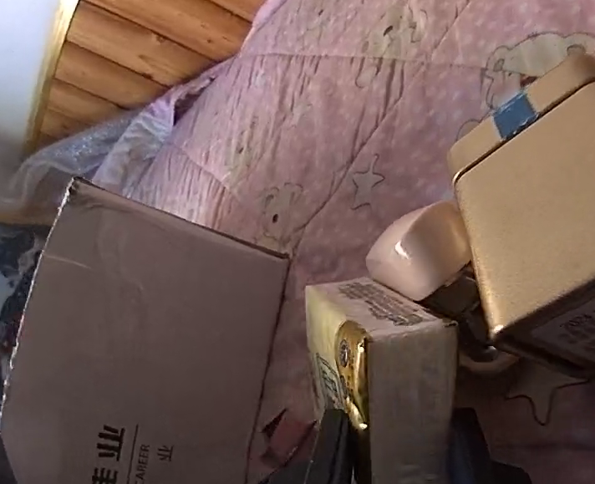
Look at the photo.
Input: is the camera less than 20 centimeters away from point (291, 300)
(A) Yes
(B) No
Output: B
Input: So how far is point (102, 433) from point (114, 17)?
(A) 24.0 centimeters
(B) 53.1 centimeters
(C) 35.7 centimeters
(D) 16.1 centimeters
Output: B
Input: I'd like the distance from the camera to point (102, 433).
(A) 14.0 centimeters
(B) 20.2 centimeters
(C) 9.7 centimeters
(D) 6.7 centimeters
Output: B
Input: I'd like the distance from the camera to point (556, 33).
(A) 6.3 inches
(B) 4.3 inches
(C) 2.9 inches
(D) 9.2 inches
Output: A
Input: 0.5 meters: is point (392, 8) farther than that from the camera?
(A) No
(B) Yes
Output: A
